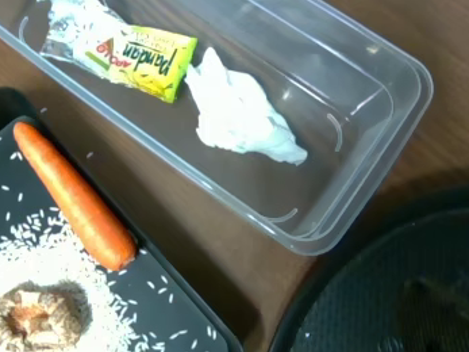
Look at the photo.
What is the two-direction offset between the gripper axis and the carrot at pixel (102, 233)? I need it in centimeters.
The alignment correction needed for the carrot at pixel (102, 233) in the tool frame is 6 centimeters to the left and 12 centimeters down.
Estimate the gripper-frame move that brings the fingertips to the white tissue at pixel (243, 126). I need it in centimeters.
Go 4 centimeters to the right, 5 centimeters down and 22 centimeters forward.
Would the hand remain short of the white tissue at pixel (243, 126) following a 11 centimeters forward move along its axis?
Yes.
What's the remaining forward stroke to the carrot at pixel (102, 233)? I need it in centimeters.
Roughly 18 centimeters ahead of the tips.
